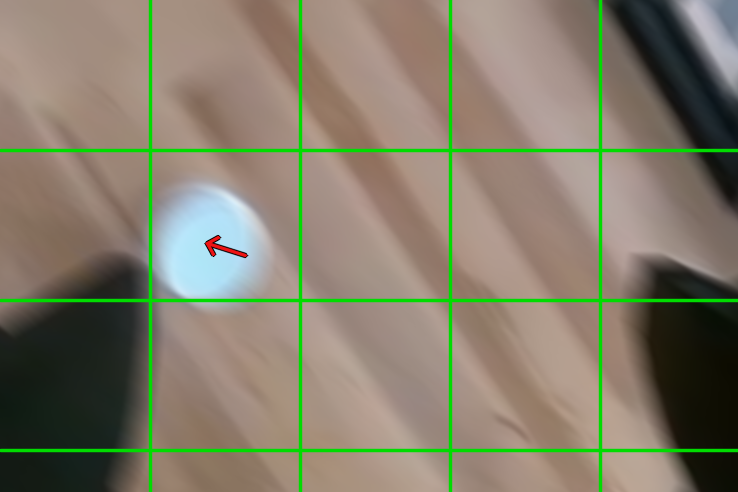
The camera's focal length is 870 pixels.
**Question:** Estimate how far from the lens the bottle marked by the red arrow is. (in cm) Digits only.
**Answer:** 29.6

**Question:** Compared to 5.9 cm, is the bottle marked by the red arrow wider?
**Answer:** nope

